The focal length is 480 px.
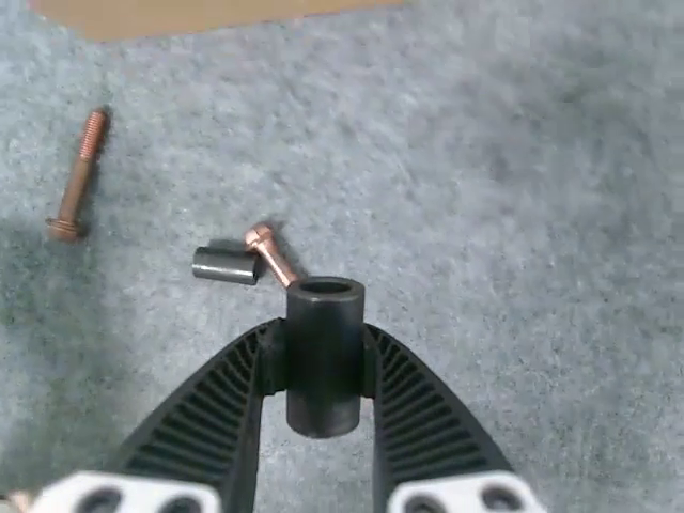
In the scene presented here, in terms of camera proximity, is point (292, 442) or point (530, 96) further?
point (292, 442)

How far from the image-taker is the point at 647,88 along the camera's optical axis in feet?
0.833

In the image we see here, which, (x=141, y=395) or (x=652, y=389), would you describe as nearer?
(x=652, y=389)

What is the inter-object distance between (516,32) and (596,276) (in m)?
0.137

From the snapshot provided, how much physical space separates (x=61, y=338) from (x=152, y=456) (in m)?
0.251

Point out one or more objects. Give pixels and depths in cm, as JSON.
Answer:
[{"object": "black sleeve", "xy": [324, 395], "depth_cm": 11.2}]

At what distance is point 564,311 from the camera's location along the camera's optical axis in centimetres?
26.5

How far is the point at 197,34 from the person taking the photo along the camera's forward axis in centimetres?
27.0

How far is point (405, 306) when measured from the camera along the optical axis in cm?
27.1

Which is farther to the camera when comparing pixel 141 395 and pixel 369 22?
pixel 141 395

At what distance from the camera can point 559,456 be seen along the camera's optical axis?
27.0cm

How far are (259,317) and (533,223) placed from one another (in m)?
0.162

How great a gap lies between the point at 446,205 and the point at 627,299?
11.0 centimetres

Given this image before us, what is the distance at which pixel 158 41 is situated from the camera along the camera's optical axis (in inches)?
10.70

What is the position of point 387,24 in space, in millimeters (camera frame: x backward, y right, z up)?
(-262, 19, 126)

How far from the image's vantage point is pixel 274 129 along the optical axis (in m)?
0.270

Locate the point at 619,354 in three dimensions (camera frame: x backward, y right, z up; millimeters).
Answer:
(-264, 145, -53)

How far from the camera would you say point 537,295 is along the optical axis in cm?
26.5
